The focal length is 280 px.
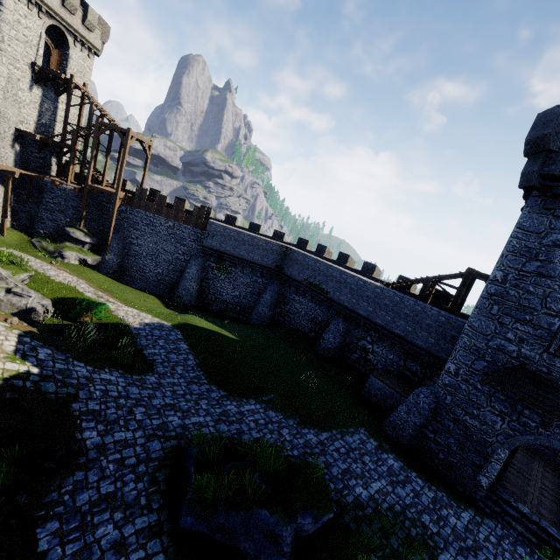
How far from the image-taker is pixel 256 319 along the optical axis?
90.8 ft

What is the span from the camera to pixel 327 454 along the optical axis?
40.3 feet

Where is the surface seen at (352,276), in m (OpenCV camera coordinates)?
(5.66, -0.24, 21.94)

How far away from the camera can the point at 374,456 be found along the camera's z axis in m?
13.0

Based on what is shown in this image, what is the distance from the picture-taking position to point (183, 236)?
2834 cm

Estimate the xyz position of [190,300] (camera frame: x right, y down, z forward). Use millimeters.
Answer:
(-9019, 2068, 28156)

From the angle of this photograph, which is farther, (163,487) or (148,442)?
(148,442)

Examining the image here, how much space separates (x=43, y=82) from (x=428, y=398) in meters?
41.1

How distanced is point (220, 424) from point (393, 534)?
7.34 meters

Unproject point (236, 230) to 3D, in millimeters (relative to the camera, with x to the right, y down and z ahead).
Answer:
(-4237, -4836, 27391)

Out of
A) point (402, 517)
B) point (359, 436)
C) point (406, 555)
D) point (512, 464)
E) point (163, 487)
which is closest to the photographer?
point (163, 487)

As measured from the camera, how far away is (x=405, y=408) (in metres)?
15.0

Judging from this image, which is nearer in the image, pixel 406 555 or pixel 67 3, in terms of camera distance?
pixel 406 555

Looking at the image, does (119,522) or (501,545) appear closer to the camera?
(119,522)

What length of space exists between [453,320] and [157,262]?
26.5m

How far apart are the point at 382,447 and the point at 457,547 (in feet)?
13.6

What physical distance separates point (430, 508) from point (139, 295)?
25496mm

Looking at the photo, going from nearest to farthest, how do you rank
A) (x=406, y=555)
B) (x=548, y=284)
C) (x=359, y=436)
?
(x=406, y=555) < (x=548, y=284) < (x=359, y=436)

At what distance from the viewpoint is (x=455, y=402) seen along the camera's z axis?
1376 centimetres

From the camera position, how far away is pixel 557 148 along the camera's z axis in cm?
1141

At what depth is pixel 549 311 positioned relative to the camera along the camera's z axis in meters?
11.6

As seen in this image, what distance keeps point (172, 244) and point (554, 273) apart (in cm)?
2822

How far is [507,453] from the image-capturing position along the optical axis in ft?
39.9
